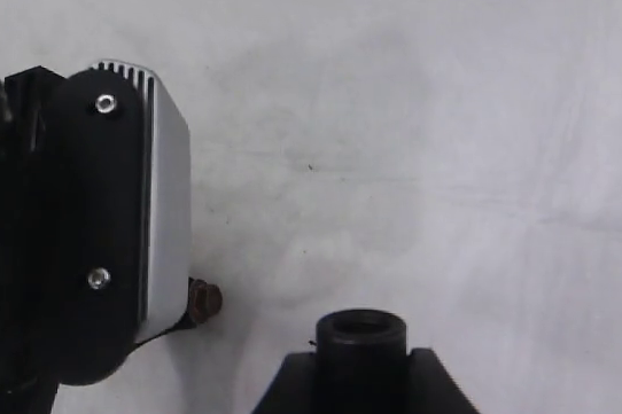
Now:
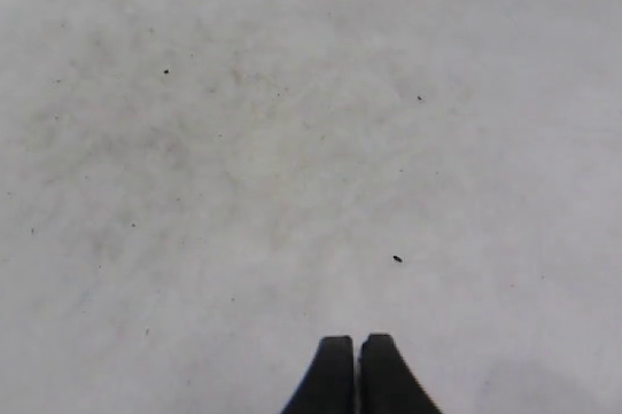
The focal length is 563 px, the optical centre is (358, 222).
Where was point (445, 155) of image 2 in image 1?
[339, 231]
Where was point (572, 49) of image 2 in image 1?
[443, 96]
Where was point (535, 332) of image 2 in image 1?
hidden
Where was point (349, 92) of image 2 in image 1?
[243, 167]
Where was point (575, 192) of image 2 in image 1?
[452, 258]
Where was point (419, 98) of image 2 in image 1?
[308, 168]
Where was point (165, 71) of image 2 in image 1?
hidden
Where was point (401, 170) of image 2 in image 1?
[303, 251]
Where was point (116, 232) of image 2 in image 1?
hidden
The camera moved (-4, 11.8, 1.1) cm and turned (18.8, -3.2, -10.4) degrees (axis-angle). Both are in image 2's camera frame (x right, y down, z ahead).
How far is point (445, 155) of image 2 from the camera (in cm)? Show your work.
Same point in image 1: (339, 231)
Lens distortion: small
With the camera's turn undone = (339, 231) rotated by (-18.8, 3.2, 10.4) degrees = (351, 422)
Disparity in y = 422 - 155 = 267 px
Pixels from centre = 422 - 222 = 200 px
Depth = (focal length * move down - pixels from centre * move ahead) / disparity = (563 * 11.8 - 200 * 1.1) / 267 = (6643.4 - 220) / 267 = 6423.4 / 267 = 24.1 cm
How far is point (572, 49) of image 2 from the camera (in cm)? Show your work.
Same point in image 1: (443, 96)
Lens distortion: small
With the camera's turn undone = (443, 96) rotated by (-18.8, 3.2, 10.4) degrees = (479, 302)
Disparity in y = 302 - 49 = 253 px
Pixels from centre = 302 - 222 = 80 px
Depth = (focal length * move down - pixels from centre * move ahead) / disparity = (563 * 11.8 - 80 * 1.1) / 253 = (6643.4 - 88) / 253 = 6555.4 / 253 = 25.9 cm
